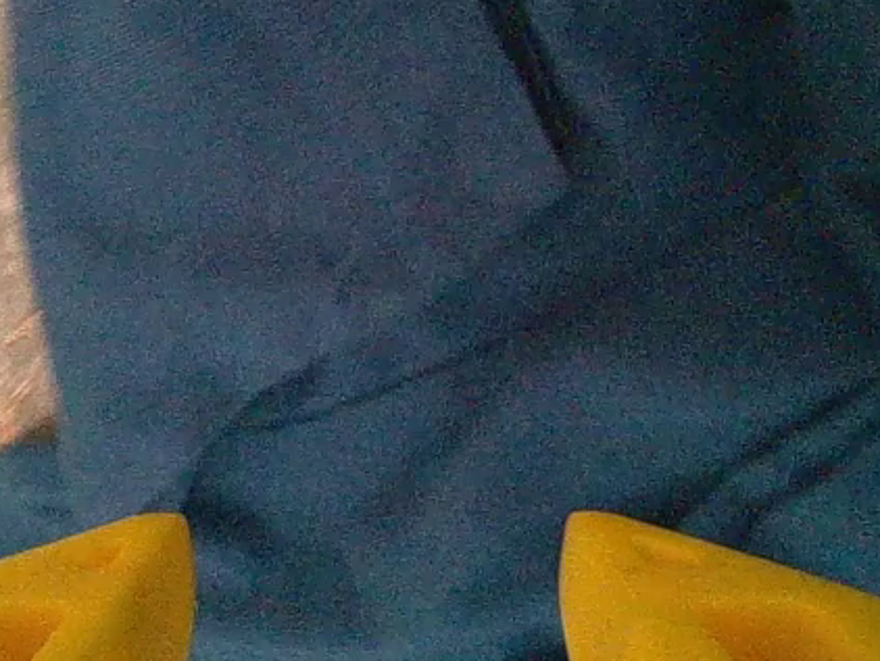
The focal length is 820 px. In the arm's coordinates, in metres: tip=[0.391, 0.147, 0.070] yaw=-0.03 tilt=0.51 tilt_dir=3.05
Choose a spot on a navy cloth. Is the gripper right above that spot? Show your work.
Navy cloth: pixel (386, 313)
Going straight down, the gripper lands at: (505, 374)
Gap right in the image ≈ -0.014 m
Gap up in the image ≈ 0.012 m
Image right, in the arm's axes = (cos(yaw), sin(yaw)) = (cos(-0.03), sin(-0.03)) = (1.000, -0.030)
Image up, in the arm's axes = (-sin(yaw), cos(yaw)) = (0.030, 1.000)
Move = gap right × image right + gap up × image up = -0.014 × (1.000, -0.030) + 0.012 × (0.030, 1.000) = (-0.014, 0.012) m
Target = tip + move = (0.391, 0.147) + (-0.014, 0.012) = (0.377, 0.159) m
Length of the move = √((-0.014)² + 0.012²) = 0.018 m
Lined up (within 0.02 m)? 0.018 < 0.02, so yes
